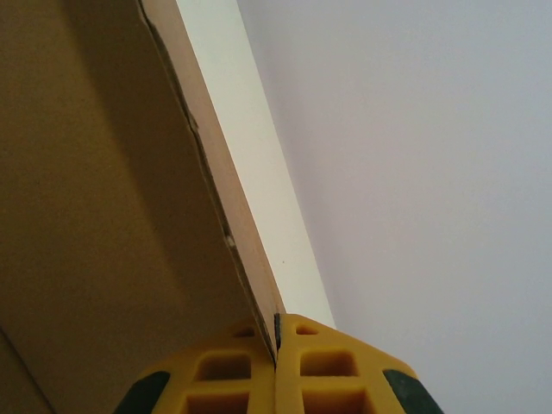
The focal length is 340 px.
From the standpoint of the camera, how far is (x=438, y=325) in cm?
50.8

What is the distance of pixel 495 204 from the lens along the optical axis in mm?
433

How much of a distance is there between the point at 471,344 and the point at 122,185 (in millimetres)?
574

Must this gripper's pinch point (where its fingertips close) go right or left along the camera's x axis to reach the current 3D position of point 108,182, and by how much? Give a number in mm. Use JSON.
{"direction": "left", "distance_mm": 45}

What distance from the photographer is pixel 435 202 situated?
1.483 feet

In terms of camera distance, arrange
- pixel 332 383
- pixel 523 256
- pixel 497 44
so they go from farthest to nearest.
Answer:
1. pixel 523 256
2. pixel 497 44
3. pixel 332 383

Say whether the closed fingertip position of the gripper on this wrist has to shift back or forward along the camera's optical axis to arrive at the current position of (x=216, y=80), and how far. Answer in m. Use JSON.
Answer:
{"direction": "forward", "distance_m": 0.211}

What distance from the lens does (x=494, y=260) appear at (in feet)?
1.494

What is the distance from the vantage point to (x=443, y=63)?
0.398m

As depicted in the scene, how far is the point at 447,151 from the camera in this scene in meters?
0.428

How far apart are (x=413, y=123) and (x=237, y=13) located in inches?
10.15

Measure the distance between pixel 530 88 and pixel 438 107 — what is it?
0.096 m

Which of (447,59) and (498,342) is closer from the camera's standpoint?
(447,59)

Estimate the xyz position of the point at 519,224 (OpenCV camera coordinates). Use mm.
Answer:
(314, 24, 433)

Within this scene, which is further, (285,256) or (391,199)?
(391,199)

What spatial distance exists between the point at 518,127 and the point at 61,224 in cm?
47.3

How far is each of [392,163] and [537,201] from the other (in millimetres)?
182

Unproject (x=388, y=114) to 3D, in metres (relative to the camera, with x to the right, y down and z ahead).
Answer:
(0.143, -0.119, 0.432)

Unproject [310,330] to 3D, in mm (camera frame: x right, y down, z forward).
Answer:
(8, 30, 81)

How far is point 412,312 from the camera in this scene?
512mm

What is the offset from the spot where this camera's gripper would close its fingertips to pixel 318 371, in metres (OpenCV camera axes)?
(0.008, 0.000, -0.021)

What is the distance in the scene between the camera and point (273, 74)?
1.483 ft

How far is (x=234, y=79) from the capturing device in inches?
13.73

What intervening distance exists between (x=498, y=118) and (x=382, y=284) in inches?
10.69

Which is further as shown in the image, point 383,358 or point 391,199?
point 391,199

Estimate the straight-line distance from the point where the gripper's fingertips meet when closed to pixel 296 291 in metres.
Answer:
0.314

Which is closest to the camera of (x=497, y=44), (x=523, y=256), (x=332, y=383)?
(x=332, y=383)
